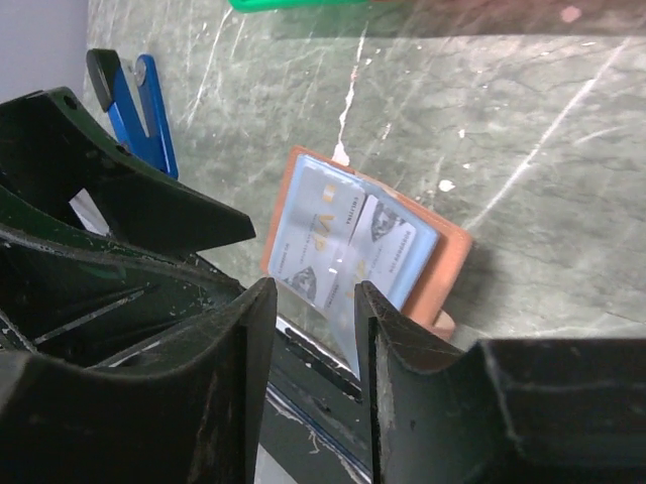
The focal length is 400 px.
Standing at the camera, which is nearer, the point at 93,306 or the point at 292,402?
the point at 93,306

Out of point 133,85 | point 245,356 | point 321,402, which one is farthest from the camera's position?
point 133,85

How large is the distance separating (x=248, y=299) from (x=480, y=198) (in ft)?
0.464

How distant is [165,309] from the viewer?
162mm

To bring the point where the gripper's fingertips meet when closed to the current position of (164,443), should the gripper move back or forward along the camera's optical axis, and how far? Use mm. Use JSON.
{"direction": "back", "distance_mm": 92}

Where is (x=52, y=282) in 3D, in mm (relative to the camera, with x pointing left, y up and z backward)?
(106, -17, -150)

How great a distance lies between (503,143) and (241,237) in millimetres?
150

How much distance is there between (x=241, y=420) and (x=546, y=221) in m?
0.164

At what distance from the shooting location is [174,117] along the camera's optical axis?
41.0 cm

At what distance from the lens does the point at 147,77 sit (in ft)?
1.397

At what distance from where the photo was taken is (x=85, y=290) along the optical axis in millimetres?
154

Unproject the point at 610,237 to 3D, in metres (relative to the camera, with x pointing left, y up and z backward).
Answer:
(-0.123, 0.001, -0.172)

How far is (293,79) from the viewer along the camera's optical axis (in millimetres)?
294

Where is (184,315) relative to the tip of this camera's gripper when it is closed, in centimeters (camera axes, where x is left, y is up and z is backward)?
(5.8, -1.5, -1.5)

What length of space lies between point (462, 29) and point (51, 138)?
0.706 feet

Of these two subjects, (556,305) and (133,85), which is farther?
(133,85)

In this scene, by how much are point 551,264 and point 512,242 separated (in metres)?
0.021

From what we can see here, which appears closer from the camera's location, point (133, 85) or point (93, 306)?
point (93, 306)

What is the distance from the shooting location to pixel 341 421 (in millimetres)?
280

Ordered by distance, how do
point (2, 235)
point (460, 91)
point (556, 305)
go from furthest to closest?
point (460, 91)
point (556, 305)
point (2, 235)

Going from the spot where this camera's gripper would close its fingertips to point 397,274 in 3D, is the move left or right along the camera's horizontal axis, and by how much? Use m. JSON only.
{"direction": "right", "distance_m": 0.038}

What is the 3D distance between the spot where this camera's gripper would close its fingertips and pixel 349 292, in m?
0.106

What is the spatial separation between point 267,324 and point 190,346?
2.10 inches

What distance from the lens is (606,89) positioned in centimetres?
17.0

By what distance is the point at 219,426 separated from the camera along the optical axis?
79 millimetres

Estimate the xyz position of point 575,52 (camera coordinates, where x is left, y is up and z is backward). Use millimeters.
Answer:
(-111, 84, -177)

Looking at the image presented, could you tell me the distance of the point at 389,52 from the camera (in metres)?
0.239
